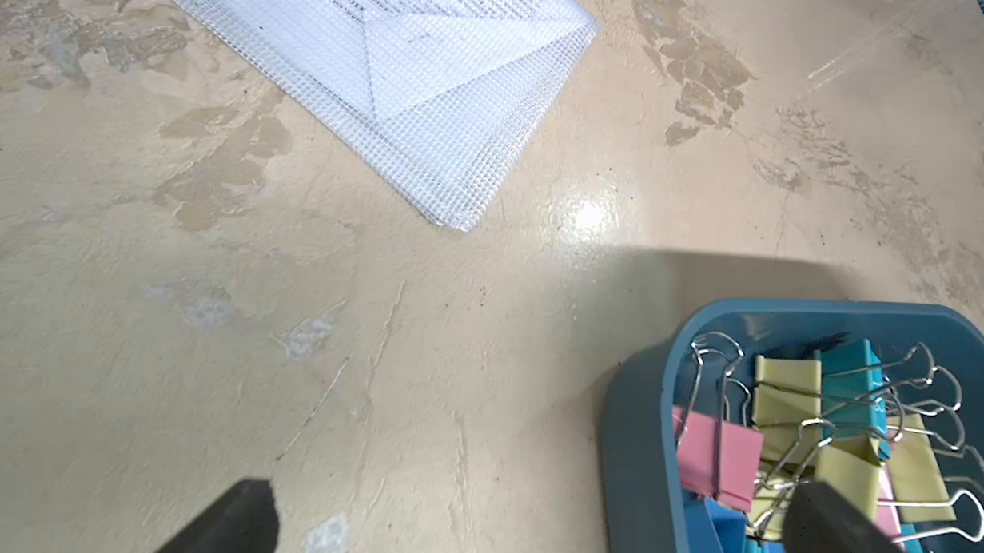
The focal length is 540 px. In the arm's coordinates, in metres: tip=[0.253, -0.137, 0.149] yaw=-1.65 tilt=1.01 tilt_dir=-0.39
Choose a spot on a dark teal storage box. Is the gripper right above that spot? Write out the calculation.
Dark teal storage box: pixel (778, 327)
Where the gripper would land: (385, 502)
Offset right in the picture ≈ 0.162 m
Offset up in the picture ≈ 0.068 m
Picture right, in the arm's axes = (cos(yaw), sin(yaw)) = (cos(-1.65), sin(-1.65)) = (-0.079, -0.997)
Picture up, in the arm's axes = (-sin(yaw), cos(yaw)) = (0.997, -0.079)
Move = offset right * picture right + offset up * picture up = 0.162 * (-0.079, -0.997) + 0.068 * (0.997, -0.079) = (0.055, -0.167) m
New position = tip + move = (0.253, -0.137) + (0.055, -0.167) = (0.308, -0.304) m
Length of the move = sqrt(0.055^2 + (-0.167)^2) = 0.176 m
Lined up (within 0.02 m)? 0.176 >= 0.02, so no
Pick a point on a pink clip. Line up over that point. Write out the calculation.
Pink clip: pixel (730, 487)
Where the gripper would land: (385, 502)
Offset right in the picture ≈ 0.135 m
Offset up in the picture ≈ 0.005 m
Picture right, in the arm's axes = (cos(yaw), sin(yaw)) = (cos(-1.65), sin(-1.65)) = (-0.079, -0.997)
Picture up, in the arm's axes = (-sin(yaw), cos(yaw)) = (0.997, -0.079)
Move = offset right * picture right + offset up * picture up = 0.135 * (-0.079, -0.997) + 0.005 * (0.997, -0.079) = (-0.006, -0.135) m
New position = tip + move = (0.253, -0.137) + (-0.006, -0.135) = (0.247, -0.272) m
Length of the move = sqrt((-0.006)^2 + (-0.135)^2) = 0.135 m
Lined up before moving (within 0.02 m)? 0.135 >= 0.02, so no
